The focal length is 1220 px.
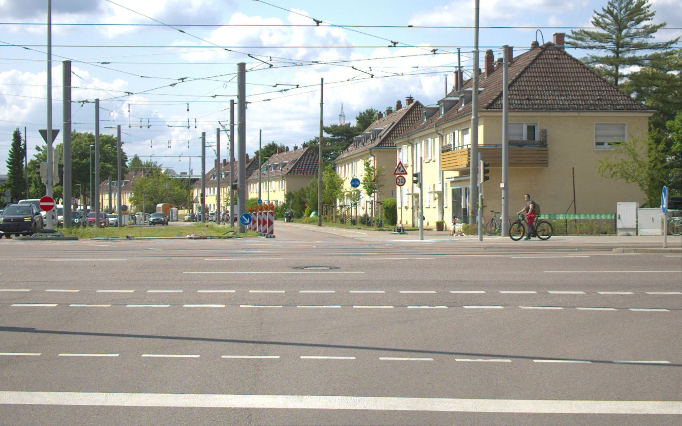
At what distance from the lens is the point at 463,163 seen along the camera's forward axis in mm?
65553

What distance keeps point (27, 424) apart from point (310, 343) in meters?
4.47

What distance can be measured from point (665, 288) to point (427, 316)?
5.18 meters

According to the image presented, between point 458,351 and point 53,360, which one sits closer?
point 53,360

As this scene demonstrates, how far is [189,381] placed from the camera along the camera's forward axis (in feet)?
31.8

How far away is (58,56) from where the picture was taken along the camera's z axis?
1939 inches

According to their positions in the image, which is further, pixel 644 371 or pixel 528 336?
pixel 528 336

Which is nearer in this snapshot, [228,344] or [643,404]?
[643,404]

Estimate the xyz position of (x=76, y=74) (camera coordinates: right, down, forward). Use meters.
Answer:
(-12.95, -6.58, 60.09)

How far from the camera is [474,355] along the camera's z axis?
1140 cm

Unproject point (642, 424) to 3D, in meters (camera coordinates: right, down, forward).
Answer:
(2.06, 1.46, 8.28)

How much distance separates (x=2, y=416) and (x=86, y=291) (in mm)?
8869

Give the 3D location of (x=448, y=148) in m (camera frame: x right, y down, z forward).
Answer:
(6.75, -3.64, 74.78)

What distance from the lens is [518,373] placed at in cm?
1035

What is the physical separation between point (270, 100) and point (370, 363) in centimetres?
4125

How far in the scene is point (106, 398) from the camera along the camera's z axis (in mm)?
8879

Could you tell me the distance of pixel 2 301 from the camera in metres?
15.5

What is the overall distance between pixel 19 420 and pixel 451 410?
9.80 ft

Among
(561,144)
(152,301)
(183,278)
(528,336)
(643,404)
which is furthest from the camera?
(561,144)

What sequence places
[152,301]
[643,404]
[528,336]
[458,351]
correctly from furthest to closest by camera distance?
1. [152,301]
2. [528,336]
3. [458,351]
4. [643,404]

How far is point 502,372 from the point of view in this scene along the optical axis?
1052 centimetres

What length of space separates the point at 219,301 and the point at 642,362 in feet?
20.5

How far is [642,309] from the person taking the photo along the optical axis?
15.8m
